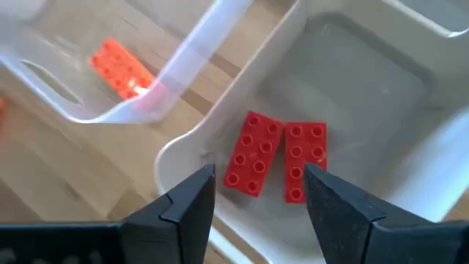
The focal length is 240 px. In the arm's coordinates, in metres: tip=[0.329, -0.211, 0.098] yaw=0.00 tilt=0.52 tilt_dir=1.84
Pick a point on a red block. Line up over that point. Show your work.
Red block: pixel (259, 138)
Where the gripper would land: (268, 169)
Gap right in the image ≈ -0.007 m
Gap up in the image ≈ 0.024 m
Image right, in the arm's axes = (cos(yaw), sin(yaw)) = (cos(0.00), sin(0.00)) = (1.000, 0.000)
Image up, in the arm's axes = (-sin(yaw), cos(yaw)) = (0.000, 1.000)
Move = gap right × image right + gap up × image up = -0.007 × (1.000, 0.000) + 0.024 × (0.000, 1.000) = (-0.007, 0.024) m
Target = tip + move = (0.329, -0.211) + (-0.007, 0.024) = (0.322, -0.187) m
Distance to move = √((-0.007)² + 0.024²) = 0.025 m
Already lined up (within 0.02 m)? 0.025 ≥ 0.02, so no
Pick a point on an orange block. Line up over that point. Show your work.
Orange block: pixel (116, 64)
Where the gripper would land: (268, 169)
Gap right in the image ≈ -0.133 m
Gap up in the image ≈ 0.092 m
Image right, in the arm's axes = (cos(yaw), sin(yaw)) = (cos(0.00), sin(0.00)) = (1.000, 0.000)
Image up, in the arm's axes = (-sin(yaw), cos(yaw)) = (0.000, 1.000)
Move = gap right × image right + gap up × image up = -0.133 × (1.000, 0.000) + 0.092 × (0.000, 1.000) = (-0.133, 0.092) m
Target = tip + move = (0.329, -0.211) + (-0.133, 0.092) = (0.196, -0.119) m
Distance to move = √((-0.133)² + 0.092²) = 0.162 m
Already lined up (within 0.02 m)? 0.162 ≥ 0.02, so no
